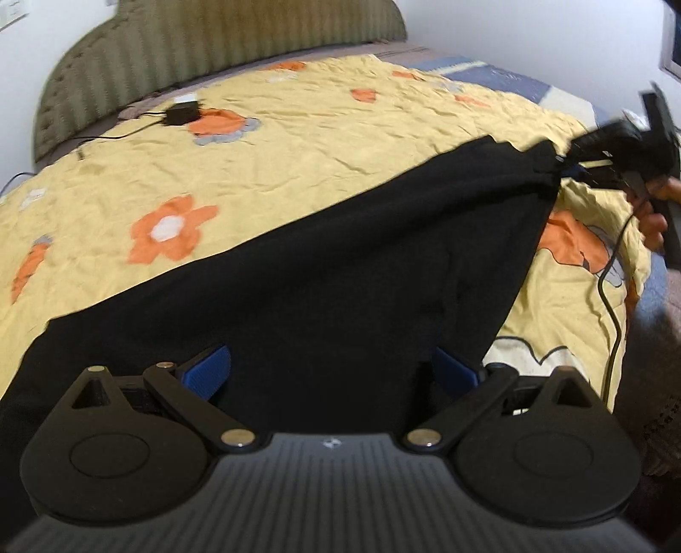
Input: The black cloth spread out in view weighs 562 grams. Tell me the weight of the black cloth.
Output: 562 grams
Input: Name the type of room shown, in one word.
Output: Bedroom
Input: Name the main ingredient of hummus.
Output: Chickpeas
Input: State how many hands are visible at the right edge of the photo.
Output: One hand is visible at the right edge.
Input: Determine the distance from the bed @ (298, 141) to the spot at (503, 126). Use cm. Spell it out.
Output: thirty-three centimetres
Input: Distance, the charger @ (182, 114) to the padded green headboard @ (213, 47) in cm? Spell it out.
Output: seventy centimetres
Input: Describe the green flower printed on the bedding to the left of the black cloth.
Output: The flower there is orange with a white centre, not green.
